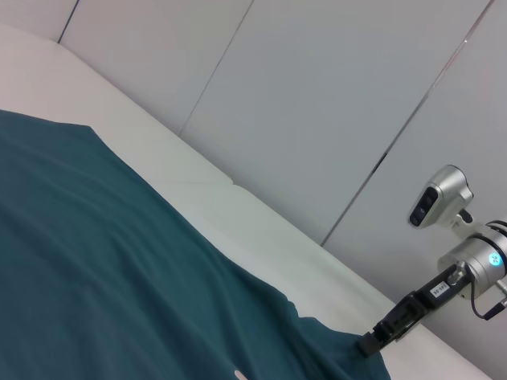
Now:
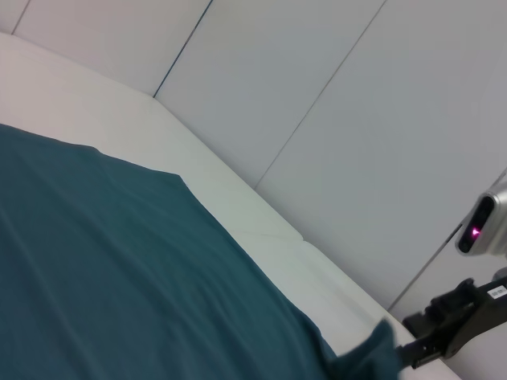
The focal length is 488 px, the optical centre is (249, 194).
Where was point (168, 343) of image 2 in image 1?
[76, 310]
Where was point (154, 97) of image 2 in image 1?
[59, 43]
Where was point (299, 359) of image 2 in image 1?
[227, 306]
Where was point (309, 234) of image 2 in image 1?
[240, 177]
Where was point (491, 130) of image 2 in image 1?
[410, 55]
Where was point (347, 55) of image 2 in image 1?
out of view
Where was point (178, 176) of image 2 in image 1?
[89, 127]
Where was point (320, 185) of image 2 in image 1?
[246, 126]
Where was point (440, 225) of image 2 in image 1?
[366, 155]
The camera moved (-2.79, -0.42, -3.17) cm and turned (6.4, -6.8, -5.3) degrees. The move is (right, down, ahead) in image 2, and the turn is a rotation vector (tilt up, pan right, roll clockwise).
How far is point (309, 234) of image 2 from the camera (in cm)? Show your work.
Match in image 1: (240, 177)
Lens distortion: small
Without the rotation = (240, 177) rotated by (-6.4, 6.8, 5.3) degrees = (297, 234)
Disparity in x = 297 - 309 = -12 px
Pixels from centre = 297 - 249 = 48 px
Depth = (focal length * move right - pixels from centre * move ahead) / disparity = (488 * (-2.79) - 48 * (-3.17)) / (-12) = (-1361.52 - (-152.16)) / (-12) = -1209.36 / (-12) = 100.8 cm
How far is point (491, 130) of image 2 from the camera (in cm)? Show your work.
Match in image 1: (410, 55)
Lens distortion: small
Without the rotation = (410, 55) rotated by (-6.4, 6.8, 5.3) degrees = (483, 125)
Disparity in x = 483 - 491 = -8 px, too small to triangulate
Depth by eye ~ 85.4 cm
